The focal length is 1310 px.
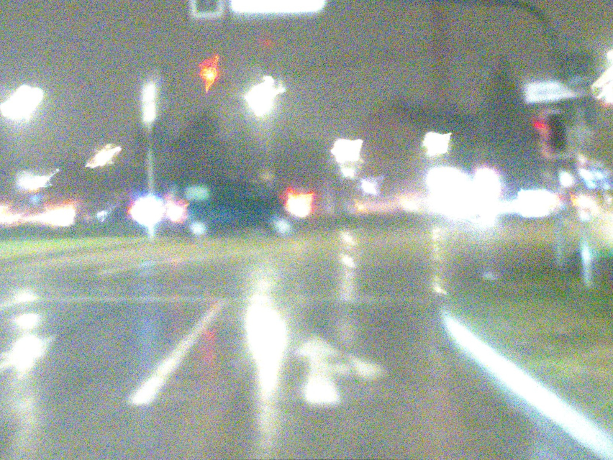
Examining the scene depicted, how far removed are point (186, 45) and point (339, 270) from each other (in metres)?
5.42

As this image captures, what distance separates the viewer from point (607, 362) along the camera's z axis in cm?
1085

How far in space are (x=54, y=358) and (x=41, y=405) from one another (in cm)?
318

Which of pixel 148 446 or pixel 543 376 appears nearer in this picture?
pixel 148 446

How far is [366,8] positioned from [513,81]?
327cm

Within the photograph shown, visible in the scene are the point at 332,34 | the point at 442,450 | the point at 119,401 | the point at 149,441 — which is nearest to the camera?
the point at 442,450

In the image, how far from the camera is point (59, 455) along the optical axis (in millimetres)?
8005

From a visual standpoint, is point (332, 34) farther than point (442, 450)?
Yes

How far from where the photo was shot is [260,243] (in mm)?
26187

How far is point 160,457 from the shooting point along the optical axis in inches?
314

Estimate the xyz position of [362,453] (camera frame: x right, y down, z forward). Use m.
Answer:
(0.35, 1.39, 8.23)

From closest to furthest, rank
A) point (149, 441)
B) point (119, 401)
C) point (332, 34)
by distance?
point (149, 441)
point (119, 401)
point (332, 34)

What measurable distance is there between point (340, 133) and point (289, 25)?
235cm

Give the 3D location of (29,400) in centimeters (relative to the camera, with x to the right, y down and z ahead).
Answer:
(-221, 135, 1048)

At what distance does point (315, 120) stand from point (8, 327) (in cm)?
1140

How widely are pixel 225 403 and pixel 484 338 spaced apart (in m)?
4.19

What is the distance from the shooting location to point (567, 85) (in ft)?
84.6

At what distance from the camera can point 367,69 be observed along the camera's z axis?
1041 inches

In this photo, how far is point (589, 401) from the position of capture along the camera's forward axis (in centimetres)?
915

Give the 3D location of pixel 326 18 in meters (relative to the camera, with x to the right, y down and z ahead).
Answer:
(0.40, -4.18, 26.11)

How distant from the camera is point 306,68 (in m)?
26.2

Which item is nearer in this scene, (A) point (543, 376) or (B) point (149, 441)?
(B) point (149, 441)

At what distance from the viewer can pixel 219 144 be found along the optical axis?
2632 cm
